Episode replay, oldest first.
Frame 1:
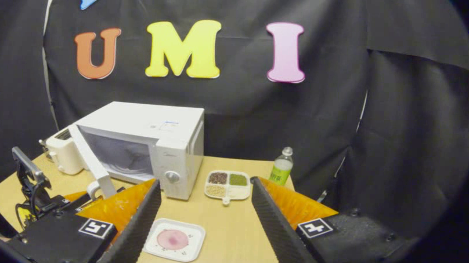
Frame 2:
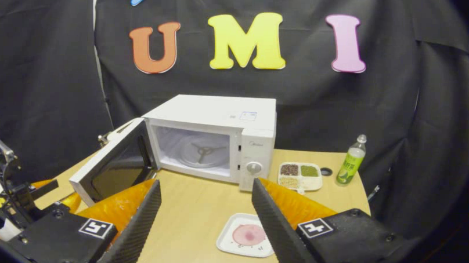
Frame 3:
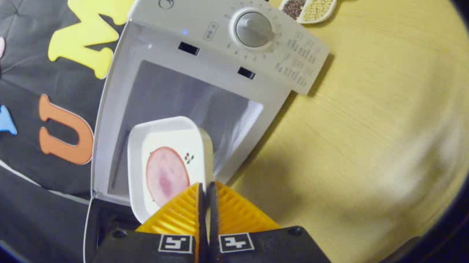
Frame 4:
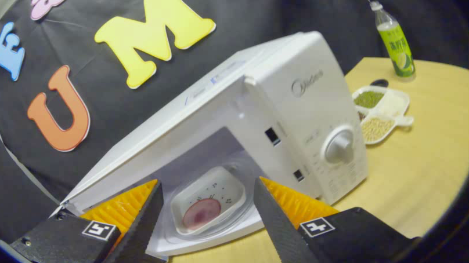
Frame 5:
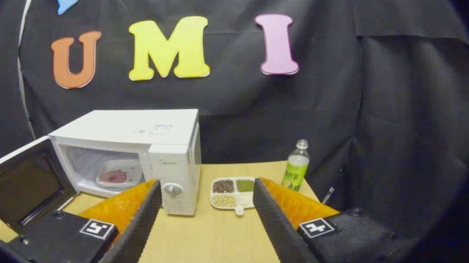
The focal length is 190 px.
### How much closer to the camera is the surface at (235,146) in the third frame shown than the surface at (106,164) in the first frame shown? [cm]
29.2

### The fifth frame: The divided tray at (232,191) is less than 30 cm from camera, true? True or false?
false

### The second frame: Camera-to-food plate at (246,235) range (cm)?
41.7

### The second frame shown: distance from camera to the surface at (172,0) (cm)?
67.5

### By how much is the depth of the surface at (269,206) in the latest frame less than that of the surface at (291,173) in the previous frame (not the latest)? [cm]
10.2

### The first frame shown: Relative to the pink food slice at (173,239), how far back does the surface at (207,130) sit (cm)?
49.6

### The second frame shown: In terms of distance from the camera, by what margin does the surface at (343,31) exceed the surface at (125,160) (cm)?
13.4

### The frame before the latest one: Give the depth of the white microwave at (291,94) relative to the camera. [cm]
15.2

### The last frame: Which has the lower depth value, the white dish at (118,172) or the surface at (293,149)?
white dish at (118,172)

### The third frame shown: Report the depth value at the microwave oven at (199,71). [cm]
19.9

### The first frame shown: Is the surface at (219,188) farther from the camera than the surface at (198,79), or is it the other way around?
surface at (198,79)

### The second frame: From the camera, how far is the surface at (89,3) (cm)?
59.1

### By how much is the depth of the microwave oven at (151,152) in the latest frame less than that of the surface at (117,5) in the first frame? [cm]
23.6

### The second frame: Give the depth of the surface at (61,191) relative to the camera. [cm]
45.9

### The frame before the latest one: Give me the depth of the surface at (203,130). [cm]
18.0

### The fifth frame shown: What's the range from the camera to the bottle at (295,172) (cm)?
48.6

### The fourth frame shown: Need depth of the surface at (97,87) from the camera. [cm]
48.4

